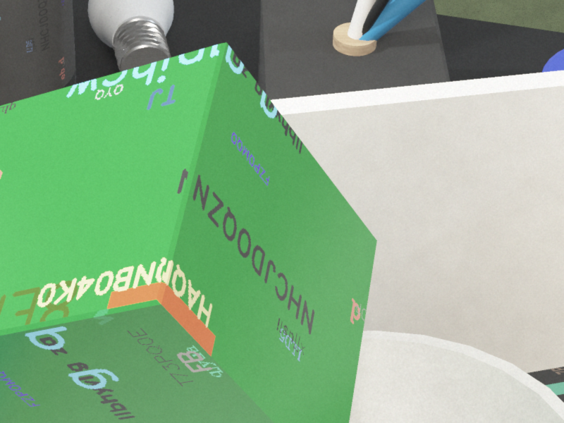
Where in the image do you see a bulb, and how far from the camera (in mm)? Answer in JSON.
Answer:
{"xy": [133, 29], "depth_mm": 756}

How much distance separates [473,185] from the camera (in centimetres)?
50.0

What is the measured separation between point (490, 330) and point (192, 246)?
0.246 metres

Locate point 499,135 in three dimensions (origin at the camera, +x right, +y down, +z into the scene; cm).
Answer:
(6.7, -2.4, 48.9)

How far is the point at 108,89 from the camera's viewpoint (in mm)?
354

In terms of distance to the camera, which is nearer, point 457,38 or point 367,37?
point 367,37

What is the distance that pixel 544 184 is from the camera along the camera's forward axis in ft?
1.661

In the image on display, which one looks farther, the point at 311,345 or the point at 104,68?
the point at 104,68

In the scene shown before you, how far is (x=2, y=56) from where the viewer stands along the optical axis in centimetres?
67.4

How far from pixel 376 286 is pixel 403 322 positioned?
0.069 feet

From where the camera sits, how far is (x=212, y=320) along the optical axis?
317 mm

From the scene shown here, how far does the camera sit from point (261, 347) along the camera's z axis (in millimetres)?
332

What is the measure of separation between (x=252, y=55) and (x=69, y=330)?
0.498m

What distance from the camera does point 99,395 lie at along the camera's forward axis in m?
0.333

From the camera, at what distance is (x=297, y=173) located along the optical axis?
36.2 cm

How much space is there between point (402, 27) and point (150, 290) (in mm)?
401

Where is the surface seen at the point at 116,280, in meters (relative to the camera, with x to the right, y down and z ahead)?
(-0.033, 0.014, 0.312)
